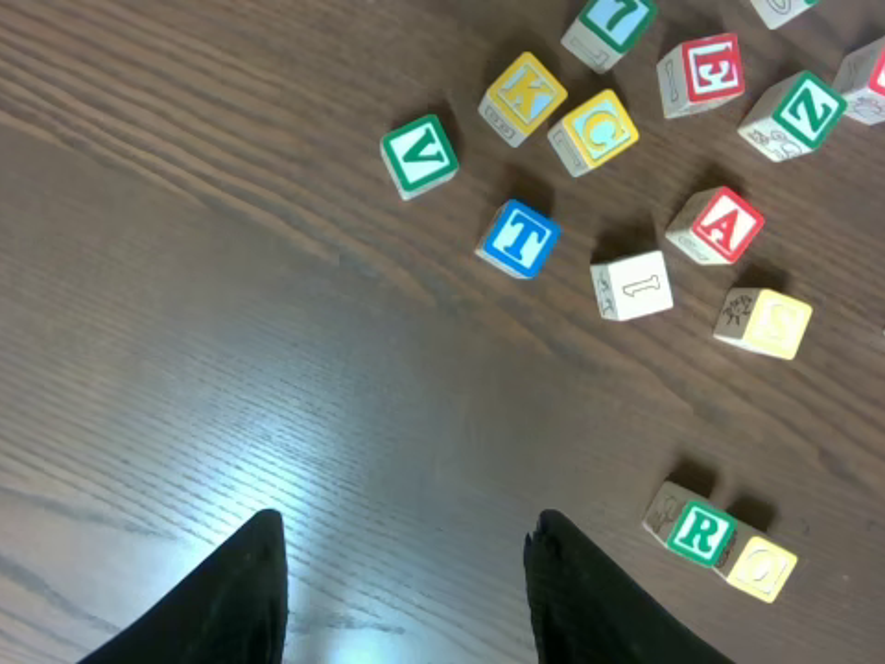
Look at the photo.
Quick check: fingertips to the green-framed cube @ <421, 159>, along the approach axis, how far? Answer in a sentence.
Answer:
It's 232 millimeters.
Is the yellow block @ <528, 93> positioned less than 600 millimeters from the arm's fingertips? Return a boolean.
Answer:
True
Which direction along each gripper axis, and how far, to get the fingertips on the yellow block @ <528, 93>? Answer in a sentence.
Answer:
The TCP reaches the yellow block @ <528, 93> after a tool-frame translation of 62 millimeters right, 49 millimeters up and 245 millimeters forward.
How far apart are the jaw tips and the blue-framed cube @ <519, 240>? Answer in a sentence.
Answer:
The gap is 227 millimeters.
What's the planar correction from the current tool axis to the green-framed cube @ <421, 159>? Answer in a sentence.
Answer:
Move the gripper 9 millimeters right and 19 millimeters up.
